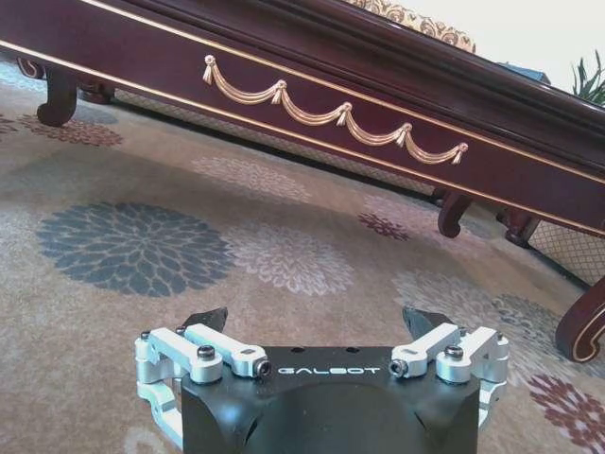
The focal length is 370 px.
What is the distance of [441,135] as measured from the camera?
64.4cm

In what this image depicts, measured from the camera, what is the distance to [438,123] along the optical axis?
25.02 inches

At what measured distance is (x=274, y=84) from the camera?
588 millimetres

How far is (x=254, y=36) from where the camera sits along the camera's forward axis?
55.5cm

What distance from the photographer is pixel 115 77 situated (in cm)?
56.9
